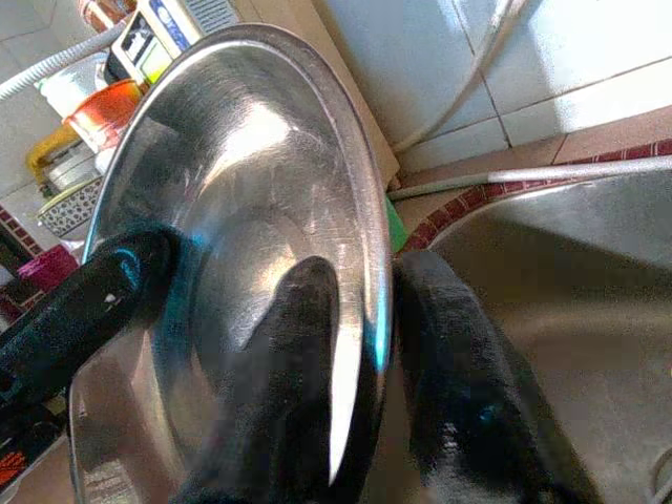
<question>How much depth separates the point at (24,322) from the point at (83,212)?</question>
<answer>Looks like 29.5 cm.</answer>
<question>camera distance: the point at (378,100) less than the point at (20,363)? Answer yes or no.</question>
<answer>No.</answer>
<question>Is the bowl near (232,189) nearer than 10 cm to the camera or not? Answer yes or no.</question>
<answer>No.</answer>
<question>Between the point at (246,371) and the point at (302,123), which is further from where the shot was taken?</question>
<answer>That's the point at (302,123).</answer>
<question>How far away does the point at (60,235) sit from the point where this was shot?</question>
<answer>Depth: 45.8 cm.</answer>
